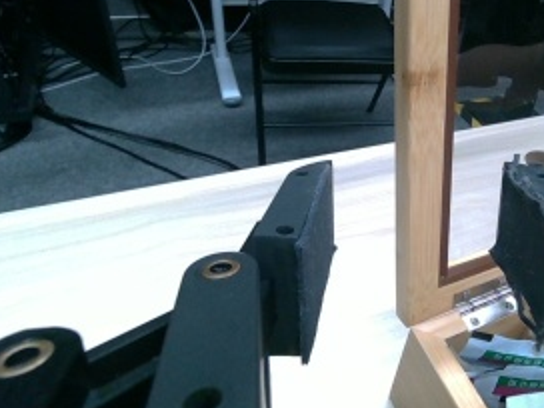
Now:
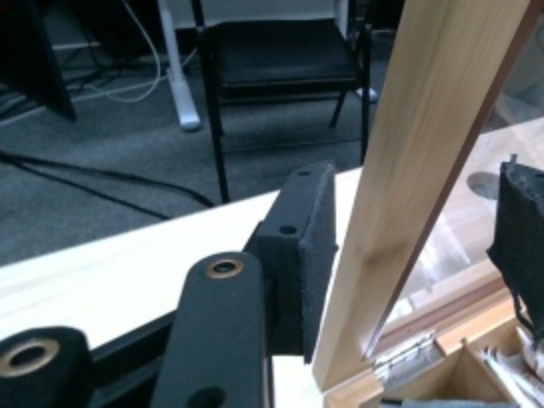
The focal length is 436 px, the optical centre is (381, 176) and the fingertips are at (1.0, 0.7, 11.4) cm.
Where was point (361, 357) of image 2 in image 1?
[442, 299]
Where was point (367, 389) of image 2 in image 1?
[451, 326]
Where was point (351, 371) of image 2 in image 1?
[433, 311]
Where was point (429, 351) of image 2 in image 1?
[508, 299]
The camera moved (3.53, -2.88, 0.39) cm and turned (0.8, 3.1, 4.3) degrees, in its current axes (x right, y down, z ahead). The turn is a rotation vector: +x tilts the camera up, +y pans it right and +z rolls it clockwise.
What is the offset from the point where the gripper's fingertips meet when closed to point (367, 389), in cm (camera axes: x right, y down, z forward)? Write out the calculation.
In image 1: (451, 326)
Lens distortion: small
With the camera's turn undone = (451, 326) rotated by (-0.8, -3.1, -4.3) degrees = (438, 327)
Shift in x = 438 - 367 = 71 px
Pixels from centre = 438 - 381 = 57 px
Depth = (focal length * move right - pixels from centre * move ahead) / shift = (436 * 3.53 - 57 * 0.39) / 71 = (1539.08 - 22.23) / 71 = 1516.85 / 71 = 21.4 cm
Right of the camera = (x - centre x) * depth / focal length = (367 - 381) * 21.4 / 436 = -0.7 cm
Down from the camera = (y - centre y) * depth / focal length = (389 - 176) * 21.4 / 436 = 10.5 cm
Offset = (right, down, depth) - fingertips = (-0.7, 10.5, 21.4) - (1.0, 0.7, 11.4) = (-1.7, 9.8, 10.0) cm
If I closed now, would that point be between the fingertips? no
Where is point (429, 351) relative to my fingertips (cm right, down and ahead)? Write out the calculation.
In image 1: (508, 299)
Lens distortion: small
With the camera's turn undone = (508, 299) rotated by (-0.8, -3.1, -4.3) degrees = (492, 295)
Shift in x = 492 - 429 = 63 px
Pixels from centre = 492 - 381 = 111 px
Depth = (focal length * move right - pixels from centre * move ahead) / shift = (436 * 3.53 - 111 * 0.39) / 63 = (1539.08 - 43.29) / 63 = 1495.79 / 63 = 23.7 cm
Right of the camera = (x - centre x) * depth / focal length = (429 - 381) * 23.7 / 436 = 2.6 cm
Down from the camera = (y - centre y) * depth / focal length = (351 - 176) * 23.7 / 436 = 9.5 cm
Offset = (right, down, depth) - fingertips = (2.6, 9.5, 23.7) - (1.0, 0.7, 11.4) = (1.6, 8.8, 12.3) cm
If I closed now, would that point be between the fingertips? no
